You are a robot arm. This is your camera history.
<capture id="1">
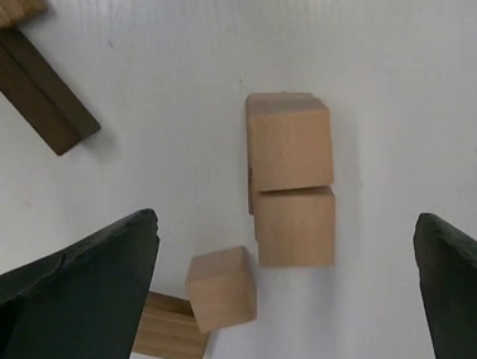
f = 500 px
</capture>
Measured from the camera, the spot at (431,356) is 291mm away.
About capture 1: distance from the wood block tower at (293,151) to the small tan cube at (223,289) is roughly 97mm
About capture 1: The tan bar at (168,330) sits 275mm from the camera.
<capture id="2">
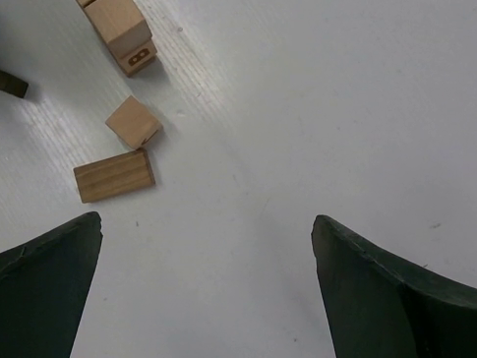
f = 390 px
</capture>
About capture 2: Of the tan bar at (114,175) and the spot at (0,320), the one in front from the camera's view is the spot at (0,320).
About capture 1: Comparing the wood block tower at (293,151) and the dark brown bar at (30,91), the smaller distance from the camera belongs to the wood block tower.
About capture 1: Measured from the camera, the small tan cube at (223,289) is 251mm away.
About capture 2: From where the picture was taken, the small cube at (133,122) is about 293mm away.
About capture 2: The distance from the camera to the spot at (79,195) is 319mm.
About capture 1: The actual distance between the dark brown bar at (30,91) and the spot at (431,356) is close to 260mm.
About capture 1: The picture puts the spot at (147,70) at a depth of 251mm.
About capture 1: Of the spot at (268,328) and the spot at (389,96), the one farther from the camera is the spot at (268,328).
